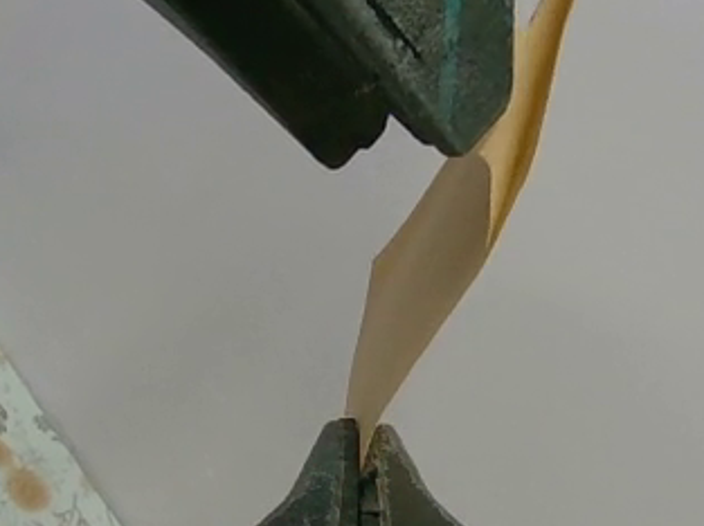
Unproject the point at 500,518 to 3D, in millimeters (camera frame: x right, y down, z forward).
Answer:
(111, 190, 641)

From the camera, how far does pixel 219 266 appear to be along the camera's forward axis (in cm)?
71.0

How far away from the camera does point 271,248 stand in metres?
0.693

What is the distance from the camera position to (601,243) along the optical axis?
1.985 feet

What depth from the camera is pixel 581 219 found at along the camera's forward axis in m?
0.609

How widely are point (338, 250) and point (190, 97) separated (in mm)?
171

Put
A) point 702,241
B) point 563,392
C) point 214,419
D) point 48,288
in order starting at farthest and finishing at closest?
point 48,288, point 214,419, point 563,392, point 702,241

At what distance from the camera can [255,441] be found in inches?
27.91

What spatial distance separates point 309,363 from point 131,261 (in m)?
0.177

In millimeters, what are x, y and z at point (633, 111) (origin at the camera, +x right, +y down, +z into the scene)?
(188, -100, 594)

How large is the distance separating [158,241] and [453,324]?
25.4 cm

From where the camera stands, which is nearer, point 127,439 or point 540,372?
point 540,372

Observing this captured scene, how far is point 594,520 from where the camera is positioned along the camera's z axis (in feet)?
2.023

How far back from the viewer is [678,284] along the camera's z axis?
0.589 m

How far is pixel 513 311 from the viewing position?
62.9cm

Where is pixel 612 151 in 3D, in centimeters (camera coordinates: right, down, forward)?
(17.6, -7.4, 60.0)

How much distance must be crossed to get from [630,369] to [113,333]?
0.423 metres

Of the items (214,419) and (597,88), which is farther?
(214,419)

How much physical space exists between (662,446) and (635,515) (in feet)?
0.180

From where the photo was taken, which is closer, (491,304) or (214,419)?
(491,304)

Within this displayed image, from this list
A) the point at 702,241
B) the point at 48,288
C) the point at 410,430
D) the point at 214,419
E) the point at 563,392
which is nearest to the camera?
the point at 702,241

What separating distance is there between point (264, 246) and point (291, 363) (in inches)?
3.70

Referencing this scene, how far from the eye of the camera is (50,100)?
29.66 inches
